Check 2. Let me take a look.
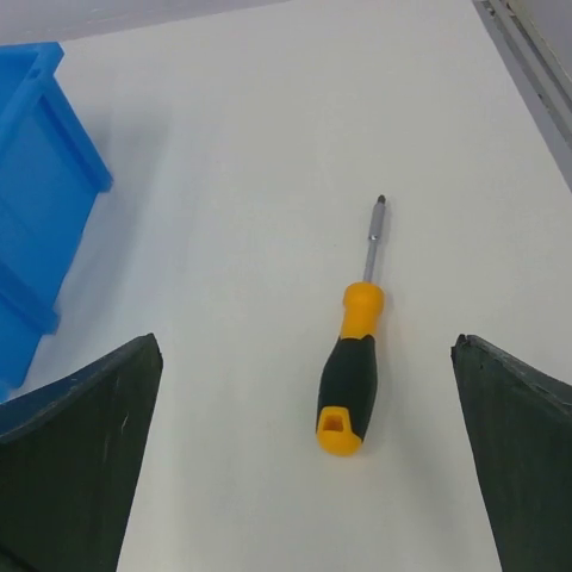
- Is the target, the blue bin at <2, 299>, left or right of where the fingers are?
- The answer is left.
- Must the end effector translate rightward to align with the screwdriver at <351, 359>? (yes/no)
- yes
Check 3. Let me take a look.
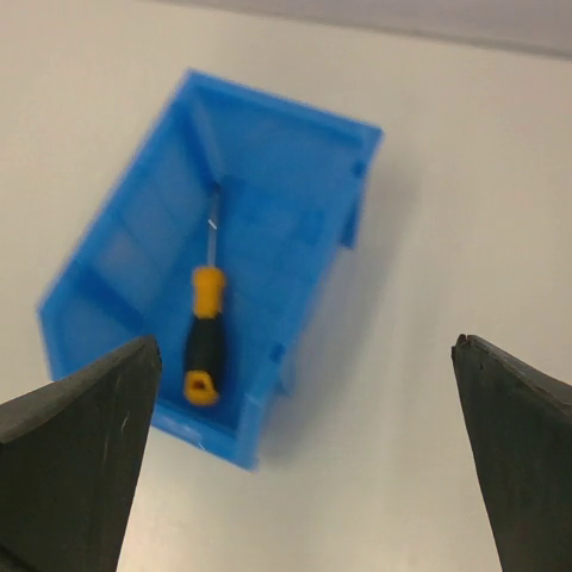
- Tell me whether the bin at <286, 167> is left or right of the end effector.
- I'm going with left.
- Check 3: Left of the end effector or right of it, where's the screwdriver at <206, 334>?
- For the screwdriver at <206, 334>, it's left.
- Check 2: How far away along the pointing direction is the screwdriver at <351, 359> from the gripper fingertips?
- About 2.8 in, forward only.
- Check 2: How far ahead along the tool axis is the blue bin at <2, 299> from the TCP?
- 4.4 in along the approach axis.
